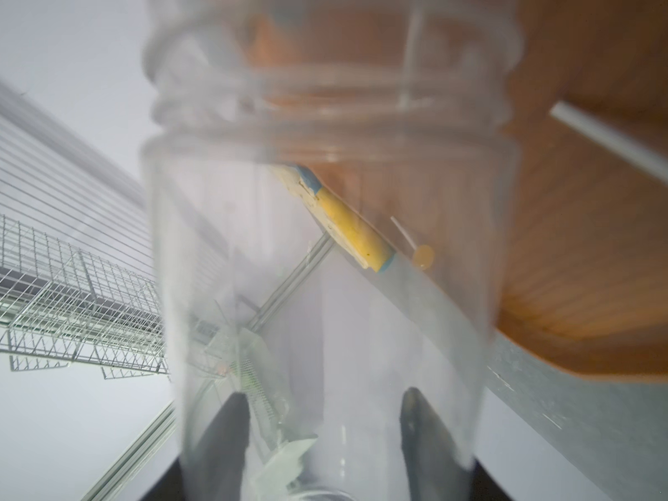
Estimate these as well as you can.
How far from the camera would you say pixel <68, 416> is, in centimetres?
about 65.5 centimetres

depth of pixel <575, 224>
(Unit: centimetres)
about 8.8 centimetres

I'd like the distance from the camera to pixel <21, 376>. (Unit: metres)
about 0.525 metres

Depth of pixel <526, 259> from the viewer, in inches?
about 4.7 inches

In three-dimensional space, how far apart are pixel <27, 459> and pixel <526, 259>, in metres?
about 1.107 metres

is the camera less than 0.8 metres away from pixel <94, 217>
yes

